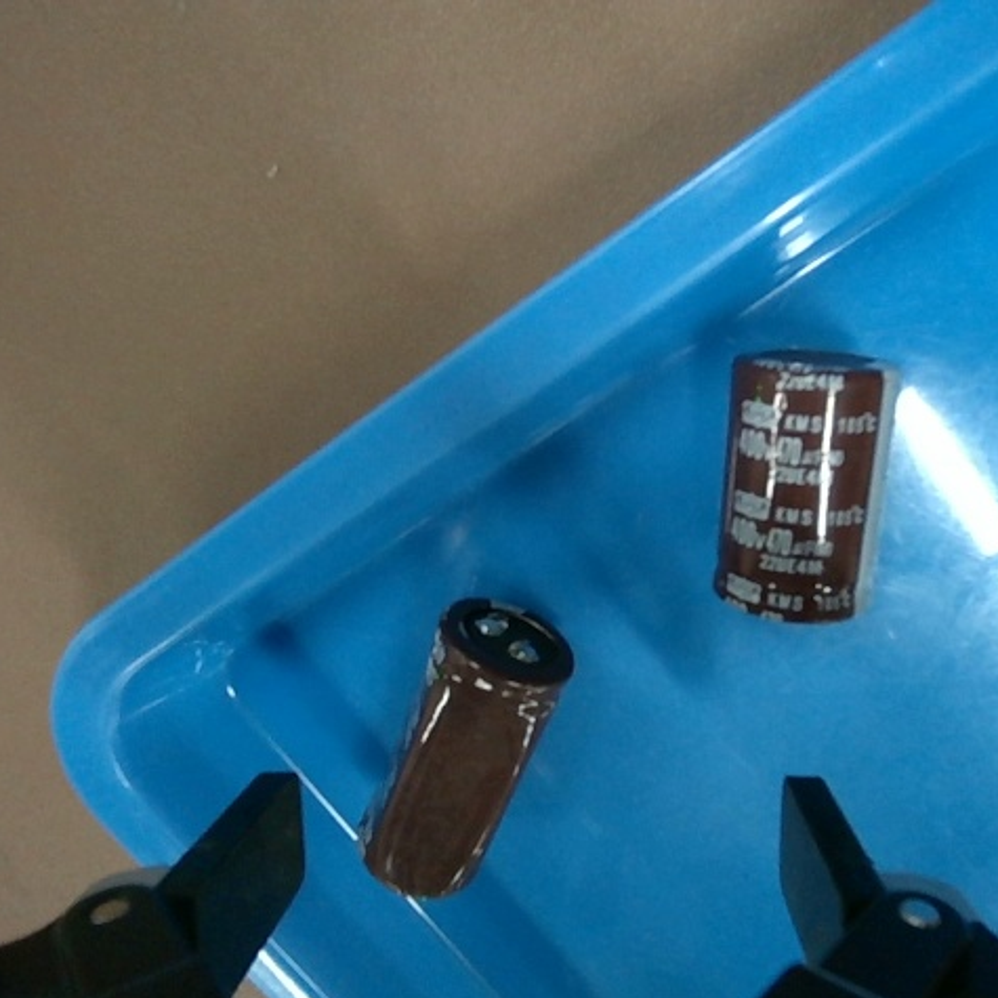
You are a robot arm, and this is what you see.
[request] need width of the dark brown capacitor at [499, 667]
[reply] 0.9 in
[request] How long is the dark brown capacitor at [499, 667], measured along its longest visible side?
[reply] 2.5 in
